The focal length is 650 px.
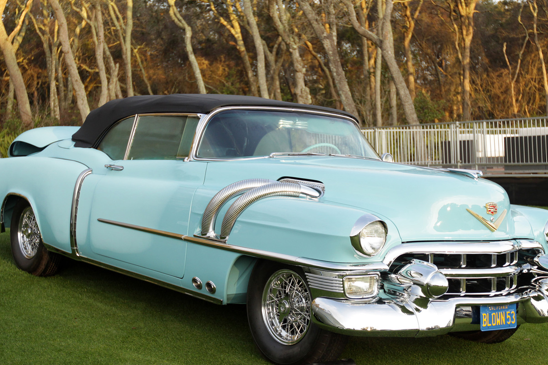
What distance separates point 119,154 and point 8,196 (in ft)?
5.42

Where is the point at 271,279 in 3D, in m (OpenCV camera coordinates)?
(-0.01, 0.58, 3.89)

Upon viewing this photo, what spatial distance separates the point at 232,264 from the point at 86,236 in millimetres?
1802

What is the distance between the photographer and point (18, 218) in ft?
21.1

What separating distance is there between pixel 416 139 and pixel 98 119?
11695 millimetres

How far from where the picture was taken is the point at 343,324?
3314mm

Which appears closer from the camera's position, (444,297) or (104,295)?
(444,297)

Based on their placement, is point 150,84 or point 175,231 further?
point 150,84

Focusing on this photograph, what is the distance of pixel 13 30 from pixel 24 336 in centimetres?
3285

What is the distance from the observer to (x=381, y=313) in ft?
11.0

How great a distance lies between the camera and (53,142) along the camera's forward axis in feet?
21.2

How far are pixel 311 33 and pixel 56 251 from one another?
2453 centimetres

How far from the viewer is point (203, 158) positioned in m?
4.59

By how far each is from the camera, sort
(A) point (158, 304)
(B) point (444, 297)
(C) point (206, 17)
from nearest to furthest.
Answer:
(B) point (444, 297) < (A) point (158, 304) < (C) point (206, 17)

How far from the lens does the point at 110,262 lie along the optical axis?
5.06m

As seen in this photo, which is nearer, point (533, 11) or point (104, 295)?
point (104, 295)

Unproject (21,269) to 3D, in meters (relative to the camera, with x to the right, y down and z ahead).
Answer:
(-2.46, 0.85, 6.42)

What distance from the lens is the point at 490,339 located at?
4.49 meters

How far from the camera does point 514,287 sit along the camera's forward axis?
12.6ft

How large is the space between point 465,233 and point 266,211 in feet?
3.81

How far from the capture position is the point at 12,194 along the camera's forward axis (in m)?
6.39

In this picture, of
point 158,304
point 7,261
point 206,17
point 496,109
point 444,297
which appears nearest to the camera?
point 444,297

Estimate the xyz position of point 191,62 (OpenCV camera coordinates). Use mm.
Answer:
(-3872, -5679, 30770)
